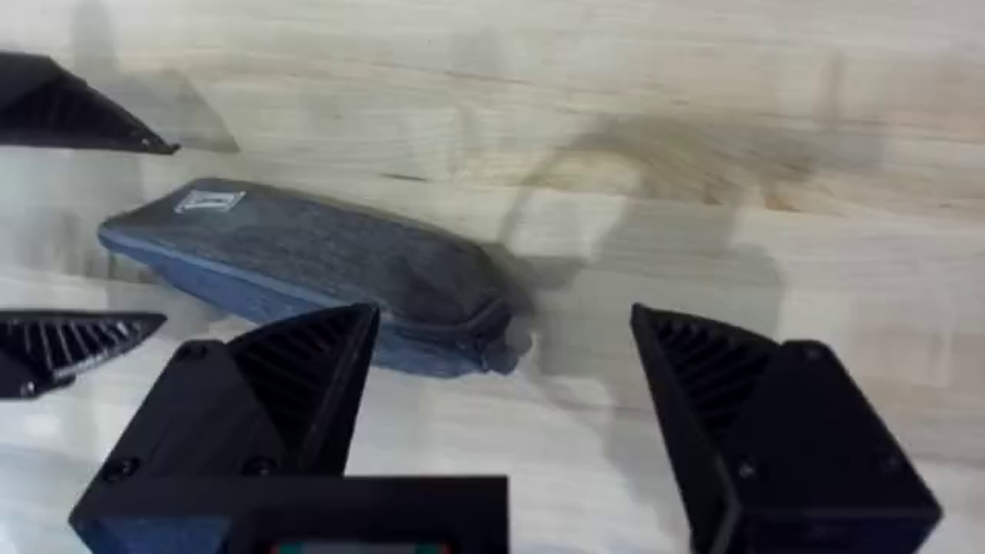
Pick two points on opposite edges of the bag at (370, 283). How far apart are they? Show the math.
Actual size ≈ 24.5 cm
Edge pixels: (147, 204), (529, 340)
Size in the image = √((529 − 147)² + (340 − 204)²) = 405 px
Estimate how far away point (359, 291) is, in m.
0.288
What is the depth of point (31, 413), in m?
0.428
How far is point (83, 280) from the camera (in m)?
0.406
